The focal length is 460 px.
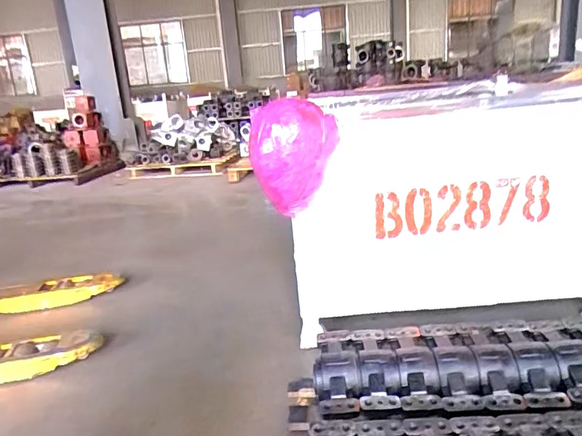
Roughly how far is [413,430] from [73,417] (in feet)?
3.115

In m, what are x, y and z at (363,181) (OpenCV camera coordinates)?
(0.207, -0.106, 1.324)

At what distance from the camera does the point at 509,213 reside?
1.363m

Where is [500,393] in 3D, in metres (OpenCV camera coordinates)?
(0.427, 0.358, 0.944)

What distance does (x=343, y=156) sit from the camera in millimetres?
1257

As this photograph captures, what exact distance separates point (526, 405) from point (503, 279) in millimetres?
569

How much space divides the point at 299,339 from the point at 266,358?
4.98 inches

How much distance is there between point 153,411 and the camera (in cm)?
128.8

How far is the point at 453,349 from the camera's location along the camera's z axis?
102.9 centimetres

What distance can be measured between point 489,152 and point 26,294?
6.185ft

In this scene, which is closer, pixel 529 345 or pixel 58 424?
pixel 529 345

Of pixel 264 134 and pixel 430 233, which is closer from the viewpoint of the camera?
pixel 264 134

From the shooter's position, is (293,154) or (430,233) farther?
(430,233)

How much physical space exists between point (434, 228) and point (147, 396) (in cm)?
98.3

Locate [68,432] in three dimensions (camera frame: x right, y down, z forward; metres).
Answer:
(-0.584, 0.562, 1.217)

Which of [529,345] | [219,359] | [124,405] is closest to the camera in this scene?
[529,345]

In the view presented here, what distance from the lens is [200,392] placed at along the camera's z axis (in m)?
1.389

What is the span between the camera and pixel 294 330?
1.554 meters

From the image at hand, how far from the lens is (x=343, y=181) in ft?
4.243

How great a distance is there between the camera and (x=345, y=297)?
148.0 cm

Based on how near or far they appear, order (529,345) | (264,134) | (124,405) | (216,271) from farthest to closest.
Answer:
(216,271)
(124,405)
(264,134)
(529,345)

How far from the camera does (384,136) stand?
126.9cm

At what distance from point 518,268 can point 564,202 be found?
0.769ft
